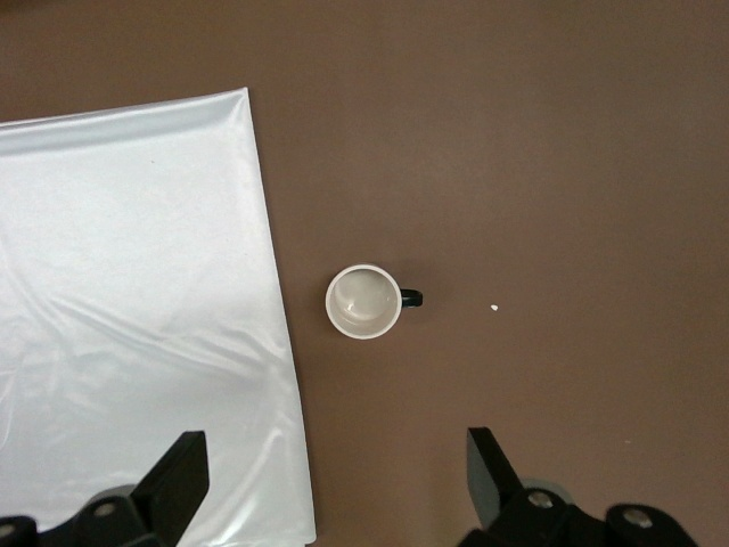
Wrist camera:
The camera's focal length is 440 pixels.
### How far does the camera sit from the white mug near (365, 301)?
approx. 0.634 m

### Measure the straight-line distance from the pale crumb near (494, 307) to the folded white cloth near (127, 285).
approx. 0.532 m

### Along the viewing direction, how far away is the surface at (261, 63)?
approx. 0.599 m

